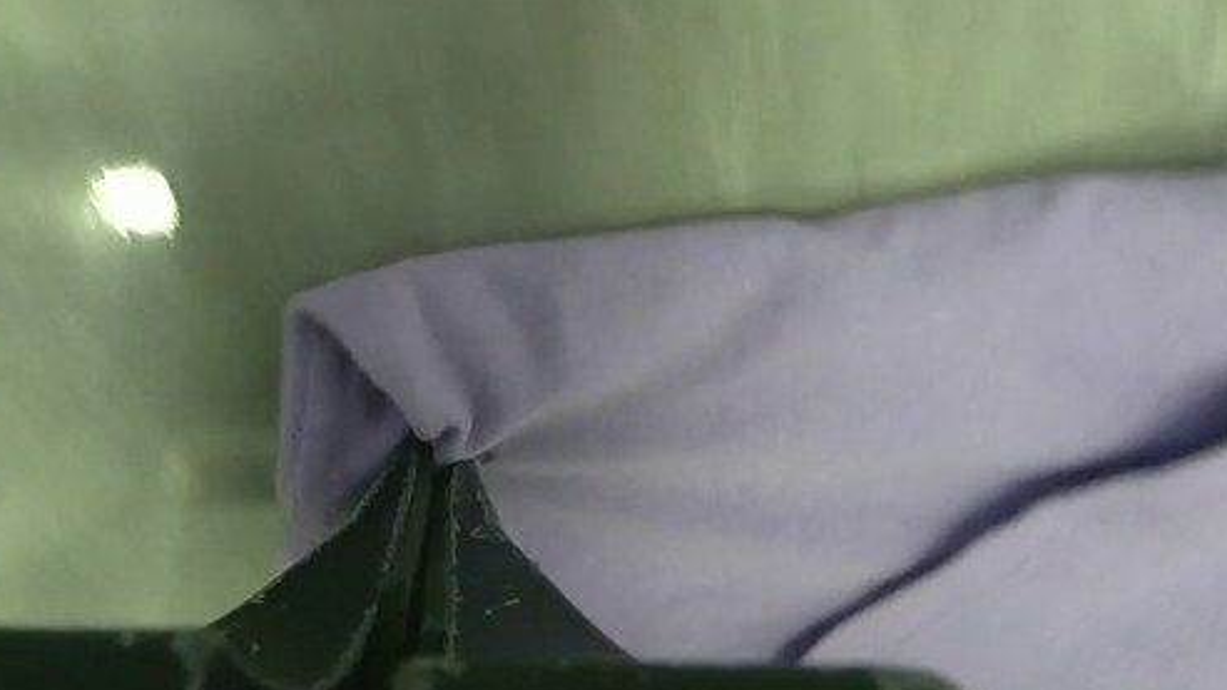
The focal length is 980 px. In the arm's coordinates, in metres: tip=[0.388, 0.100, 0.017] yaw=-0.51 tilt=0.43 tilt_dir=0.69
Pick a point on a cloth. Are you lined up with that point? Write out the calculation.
Cloth: pixel (956, 437)
Where the gripper would land: (434, 444)
Error right in the picture ≈ 0.092 m
Error up in the picture ≈ -0.007 m
Picture right, in the arm's axes = (cos(yaw), sin(yaw)) = (cos(-0.51), sin(-0.51)) = (0.873, -0.488)
Picture up, in the arm's axes = (-sin(yaw), cos(yaw)) = (0.488, 0.873)
Move = error right × picture right + error up × picture up = 0.092 × (0.873, -0.488) + (-0.007) × (0.488, 0.873) = (0.077, -0.051) m
Target = tip + move = (0.388, 0.100) + (0.077, -0.051) = (0.465, 0.049) m
Distance to move = √(0.077² + (-0.051)²) = 0.092 m
Lined up (within 0.02 m)? 0.092 ≥ 0.02, so no
